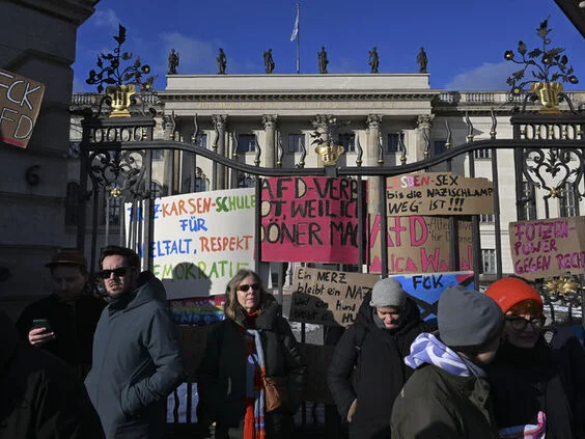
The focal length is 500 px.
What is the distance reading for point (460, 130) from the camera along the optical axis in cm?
3192

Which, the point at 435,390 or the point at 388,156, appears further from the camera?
the point at 388,156

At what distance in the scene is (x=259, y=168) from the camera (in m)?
4.58

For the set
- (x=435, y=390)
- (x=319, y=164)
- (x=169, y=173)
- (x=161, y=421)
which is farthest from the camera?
(x=319, y=164)

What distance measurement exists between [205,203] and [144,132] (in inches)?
40.1

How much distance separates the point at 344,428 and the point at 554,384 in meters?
2.39

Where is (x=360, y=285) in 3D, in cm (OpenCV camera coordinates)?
(59, 57, 434)

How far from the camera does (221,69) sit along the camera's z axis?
127ft

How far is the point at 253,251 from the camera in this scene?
456 centimetres

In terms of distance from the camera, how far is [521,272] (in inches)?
177

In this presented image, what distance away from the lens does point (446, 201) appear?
4555 millimetres

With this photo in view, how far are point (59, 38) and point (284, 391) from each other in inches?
145

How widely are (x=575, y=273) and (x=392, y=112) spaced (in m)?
33.0

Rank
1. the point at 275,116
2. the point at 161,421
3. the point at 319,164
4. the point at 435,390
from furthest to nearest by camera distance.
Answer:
the point at 275,116, the point at 319,164, the point at 161,421, the point at 435,390

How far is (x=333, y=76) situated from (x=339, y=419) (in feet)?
115

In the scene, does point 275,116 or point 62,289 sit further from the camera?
point 275,116

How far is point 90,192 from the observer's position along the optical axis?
4807mm

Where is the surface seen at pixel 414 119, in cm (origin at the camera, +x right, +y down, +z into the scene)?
(874, -714, 3595)

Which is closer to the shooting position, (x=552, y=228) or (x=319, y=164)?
(x=552, y=228)

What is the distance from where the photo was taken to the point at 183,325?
445cm

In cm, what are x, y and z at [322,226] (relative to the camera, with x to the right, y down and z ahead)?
(26, 6, 447)

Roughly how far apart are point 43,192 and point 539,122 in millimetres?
4531

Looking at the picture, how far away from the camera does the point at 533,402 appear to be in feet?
6.73
